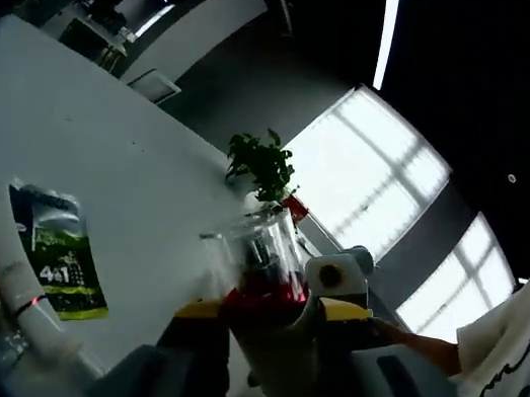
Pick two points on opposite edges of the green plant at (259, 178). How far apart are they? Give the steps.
Real size: about 30.5 cm
Edge pixels: (259, 140), (259, 200)
Apparent size = 200 - 140 = 60 px
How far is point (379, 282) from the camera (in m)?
2.104
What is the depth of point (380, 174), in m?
2.317
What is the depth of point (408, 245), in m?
2.084
